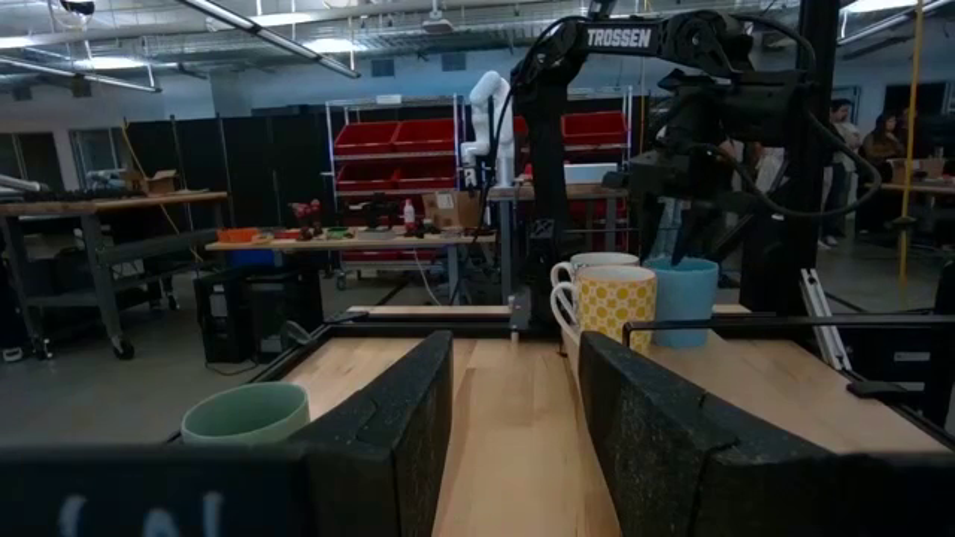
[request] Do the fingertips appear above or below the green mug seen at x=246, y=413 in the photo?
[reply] In the photo, the fingertips are above the green mug seen at x=246, y=413.
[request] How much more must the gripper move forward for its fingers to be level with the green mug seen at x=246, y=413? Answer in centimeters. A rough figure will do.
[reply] Estimated 23cm.
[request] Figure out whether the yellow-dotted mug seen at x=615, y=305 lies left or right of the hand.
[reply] Right, no doubt.
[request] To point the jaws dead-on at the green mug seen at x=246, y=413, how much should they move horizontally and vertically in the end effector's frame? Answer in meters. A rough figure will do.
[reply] The alignment correction needed for the green mug seen at x=246, y=413 in the gripper's frame is 0.20m to the left and 0.19m down.
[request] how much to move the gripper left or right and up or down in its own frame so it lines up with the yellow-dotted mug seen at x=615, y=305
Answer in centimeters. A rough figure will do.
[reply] The sideways and vertical offset from the gripper's axis to the yellow-dotted mug seen at x=615, y=305 is 13cm to the right and 15cm down.
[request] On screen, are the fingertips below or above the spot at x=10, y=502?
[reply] The fingertips appear above the spot at x=10, y=502 in the photo.
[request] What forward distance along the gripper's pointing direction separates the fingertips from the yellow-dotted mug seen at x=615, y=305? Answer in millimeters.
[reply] 374mm along the approach axis.
